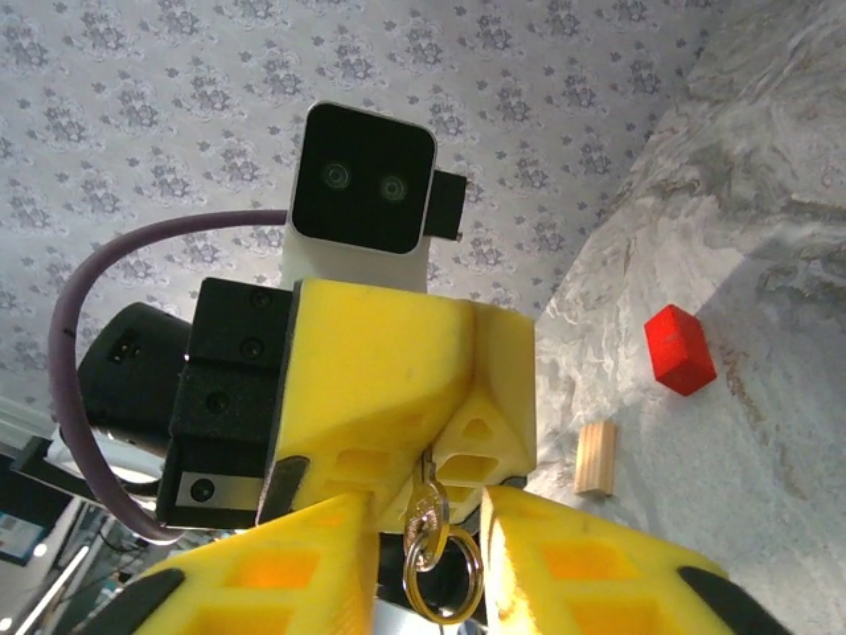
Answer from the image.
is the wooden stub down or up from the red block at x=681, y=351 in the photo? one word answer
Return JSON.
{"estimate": "down"}
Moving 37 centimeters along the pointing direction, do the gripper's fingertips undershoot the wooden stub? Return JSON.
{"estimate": false}
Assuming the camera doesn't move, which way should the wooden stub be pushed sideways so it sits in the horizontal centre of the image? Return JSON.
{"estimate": "left"}
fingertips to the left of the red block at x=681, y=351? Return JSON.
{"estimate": true}
